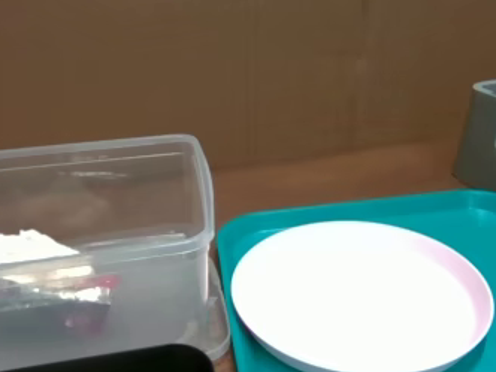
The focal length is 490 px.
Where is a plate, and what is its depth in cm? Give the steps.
Location: (362, 301)
Opposite edges: (233, 303), (492, 303)
Size in pixels = 492 − 233 = 259 px
Real size ≈ 18.1 cm
Depth = focal length × real size ÷ size in pixels = 490 × 18.1 ÷ 259 = 34.2 cm
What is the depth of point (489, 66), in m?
0.644
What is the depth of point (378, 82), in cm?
62.1
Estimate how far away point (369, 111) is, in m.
0.638
